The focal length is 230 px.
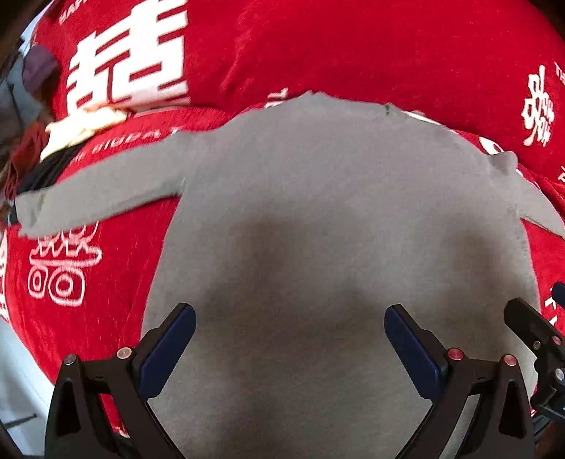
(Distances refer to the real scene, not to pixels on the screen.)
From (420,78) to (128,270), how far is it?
472mm

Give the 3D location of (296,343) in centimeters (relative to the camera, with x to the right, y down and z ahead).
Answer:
(0.9, 7.8, 14.1)

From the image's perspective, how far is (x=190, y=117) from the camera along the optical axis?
1.124ft

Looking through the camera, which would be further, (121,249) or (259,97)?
(259,97)

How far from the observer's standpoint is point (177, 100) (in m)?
0.332

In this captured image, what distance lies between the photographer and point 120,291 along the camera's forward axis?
0.172 meters

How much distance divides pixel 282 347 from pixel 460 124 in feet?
1.509

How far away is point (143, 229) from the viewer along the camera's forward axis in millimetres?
213

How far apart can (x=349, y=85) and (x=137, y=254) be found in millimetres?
369

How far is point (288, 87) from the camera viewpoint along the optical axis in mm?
312

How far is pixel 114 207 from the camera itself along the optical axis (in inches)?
8.49

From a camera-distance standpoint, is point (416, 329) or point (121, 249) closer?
point (416, 329)

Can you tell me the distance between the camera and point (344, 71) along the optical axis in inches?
10.82

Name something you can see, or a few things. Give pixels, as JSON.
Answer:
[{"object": "small grey long-sleeved shirt", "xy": [322, 195]}]

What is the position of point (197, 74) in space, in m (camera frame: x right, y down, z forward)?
(-0.142, -0.259, 0.294)

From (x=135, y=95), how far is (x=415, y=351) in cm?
49.4

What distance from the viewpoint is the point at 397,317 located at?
9.4 cm

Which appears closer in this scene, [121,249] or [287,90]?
[121,249]
